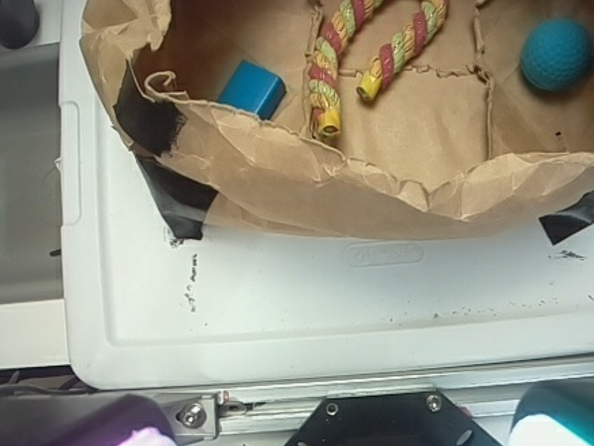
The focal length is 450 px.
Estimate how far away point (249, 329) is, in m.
0.278
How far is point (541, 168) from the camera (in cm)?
15.5
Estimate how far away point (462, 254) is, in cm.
27.8
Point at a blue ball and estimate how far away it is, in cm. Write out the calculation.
Location: (557, 49)
Endpoints: (556, 19), (556, 90)
Size in the image = 90 - 19 = 71 px
Real size ≈ 4.2 cm
Distance from the camera = focal length * real size / size in the image = 450 * 4.2 / 71 = 26.6 cm
